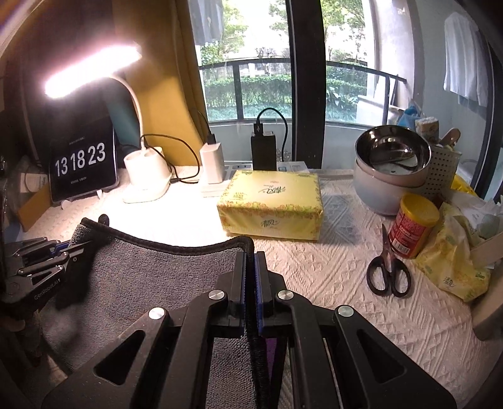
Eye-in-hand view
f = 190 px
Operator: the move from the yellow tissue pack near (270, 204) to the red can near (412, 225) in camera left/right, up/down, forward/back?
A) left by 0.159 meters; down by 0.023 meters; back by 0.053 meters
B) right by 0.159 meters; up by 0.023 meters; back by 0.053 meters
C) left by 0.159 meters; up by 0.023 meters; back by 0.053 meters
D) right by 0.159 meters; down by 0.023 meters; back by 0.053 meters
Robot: D) right by 0.159 meters; down by 0.023 meters; back by 0.053 meters
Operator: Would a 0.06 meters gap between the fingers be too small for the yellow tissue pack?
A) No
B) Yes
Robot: B) Yes
